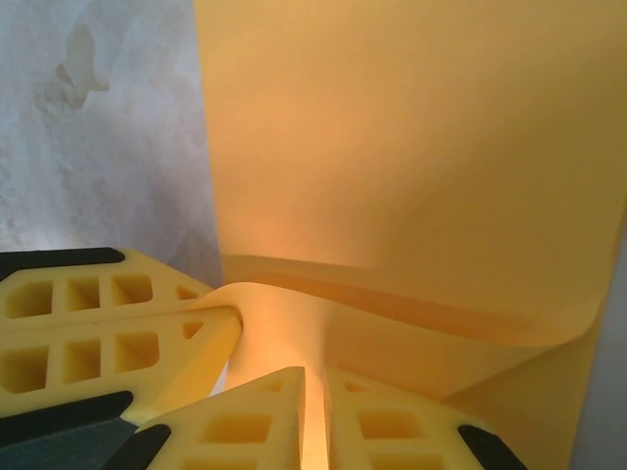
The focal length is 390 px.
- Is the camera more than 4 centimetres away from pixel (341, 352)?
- yes
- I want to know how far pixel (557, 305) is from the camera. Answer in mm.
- 65 millimetres
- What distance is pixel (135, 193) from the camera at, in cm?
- 14.6 centimetres
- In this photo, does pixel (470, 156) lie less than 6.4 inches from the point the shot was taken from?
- yes
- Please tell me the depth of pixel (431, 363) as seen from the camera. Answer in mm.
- 83 millimetres
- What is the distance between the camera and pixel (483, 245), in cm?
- 7.1 centimetres
